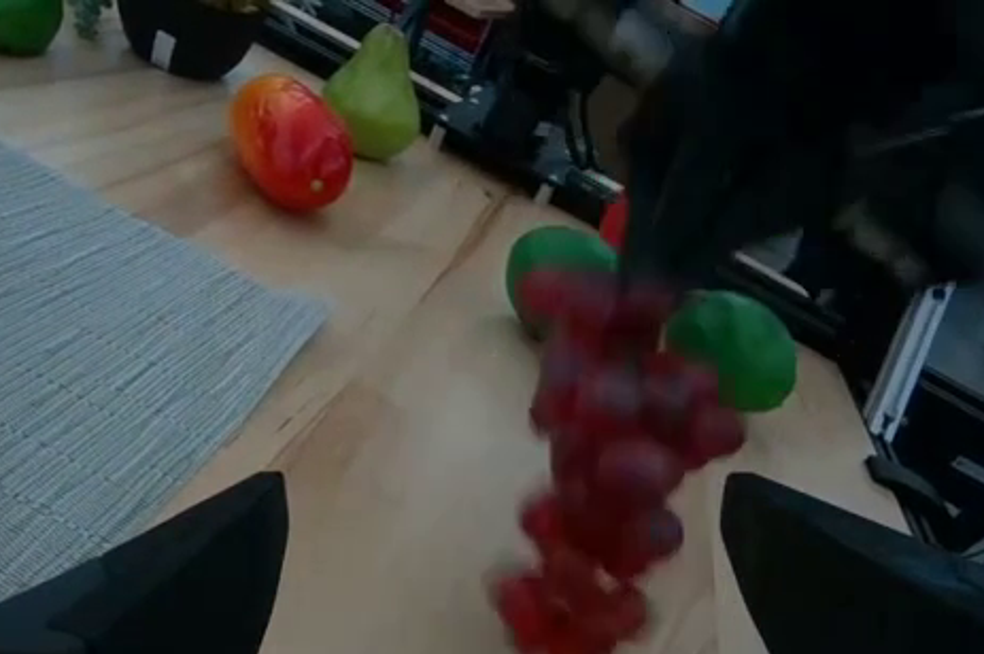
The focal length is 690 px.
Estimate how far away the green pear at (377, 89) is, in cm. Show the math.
Physical span ≈ 7.3 cm
Edges: (356, 53), (409, 145)
Apparent span = √((409 - 356)² + (145 - 53)²) = 106 px
Distance from the camera = focal length · physical span / apparent span = 690 · 7.3 / 106 = 47.5 cm
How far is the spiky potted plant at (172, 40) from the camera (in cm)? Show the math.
Physical span ≈ 8.5 cm
Edges: (128, 40), (253, 40)
Apparent span = 253 - 128 = 125 px
Distance from the camera = focal length · physical span / apparent span = 690 · 8.5 / 125 = 46.9 cm
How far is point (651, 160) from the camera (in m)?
0.243
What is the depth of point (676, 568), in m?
0.306
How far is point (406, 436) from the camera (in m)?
0.297
